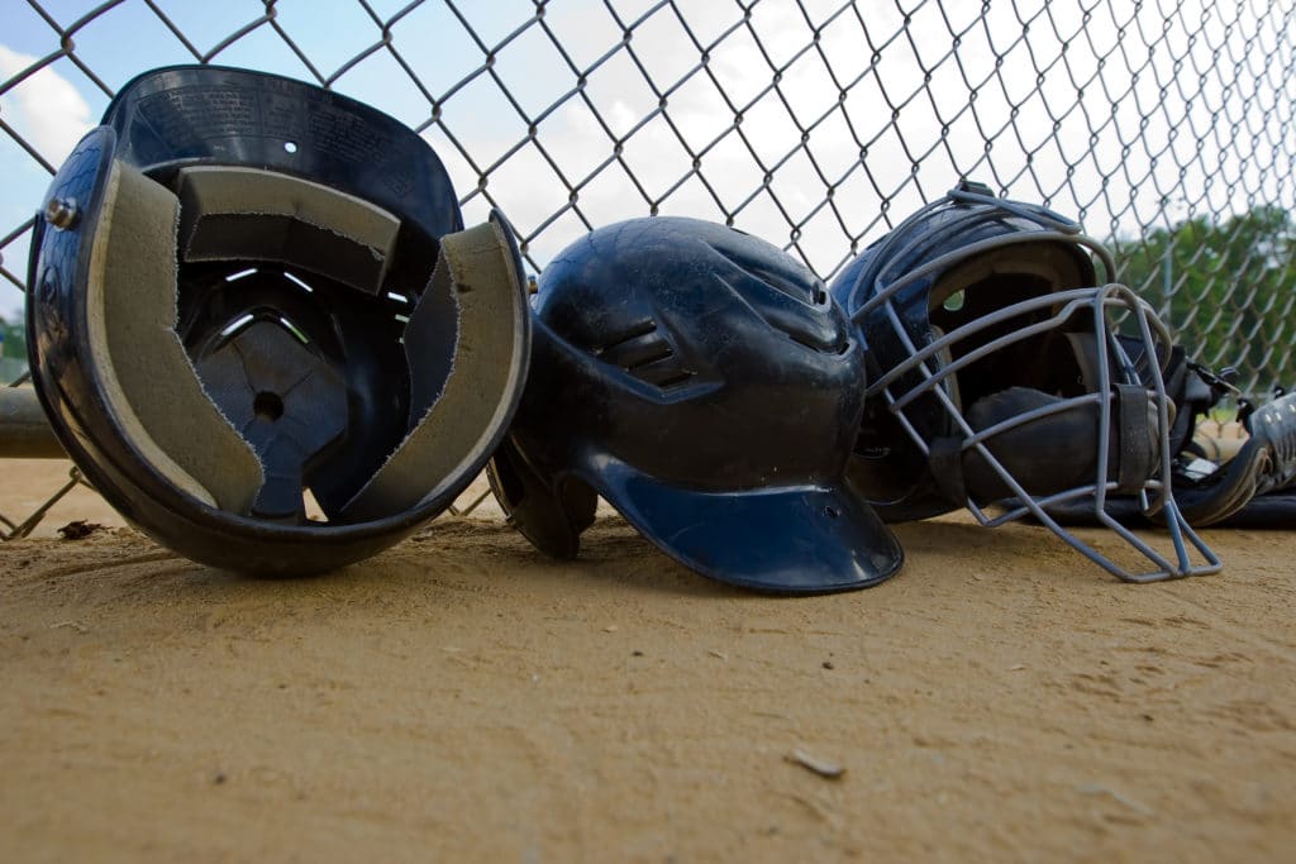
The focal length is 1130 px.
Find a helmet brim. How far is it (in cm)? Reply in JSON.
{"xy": [760, 534], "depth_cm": 59.9}
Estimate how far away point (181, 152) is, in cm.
56.8
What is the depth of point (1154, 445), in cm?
65.6
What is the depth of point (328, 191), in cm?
59.9
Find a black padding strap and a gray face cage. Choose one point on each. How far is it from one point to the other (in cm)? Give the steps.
Black padding strap: at (1135, 438), depth ≈ 64.2 cm
Gray face cage: at (1032, 423), depth ≈ 65.4 cm
Offset across the image ≈ 5.6 cm
Depth offset = 65.4 - 64.2 = 1.2 cm
Total distance = √(offset across the image² + depth offset²) = √(5.6² + 1.2²) = 5.7 cm
